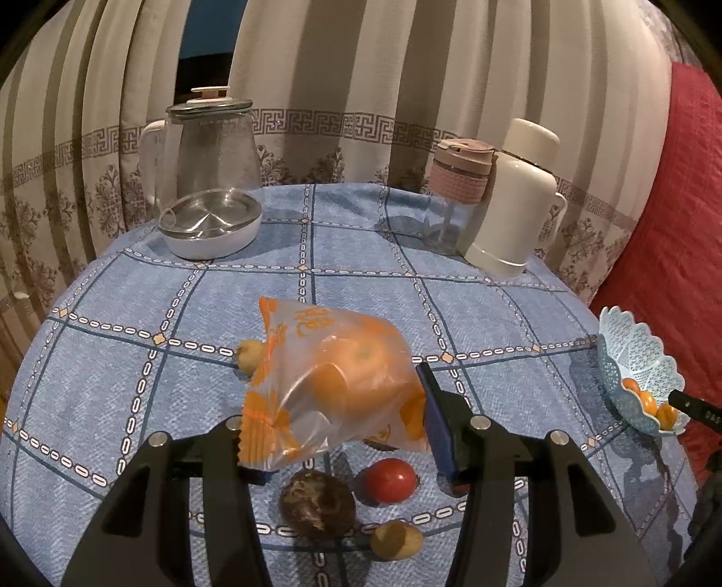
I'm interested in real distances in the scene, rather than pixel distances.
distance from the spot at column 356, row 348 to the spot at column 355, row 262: 24.7cm.
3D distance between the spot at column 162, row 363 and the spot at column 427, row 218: 40.5cm.
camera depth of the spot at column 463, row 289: 33.2cm.
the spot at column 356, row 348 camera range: 10.1cm.
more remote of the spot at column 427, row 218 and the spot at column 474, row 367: The spot at column 427, row 218.
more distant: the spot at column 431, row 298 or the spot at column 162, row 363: The spot at column 431, row 298.
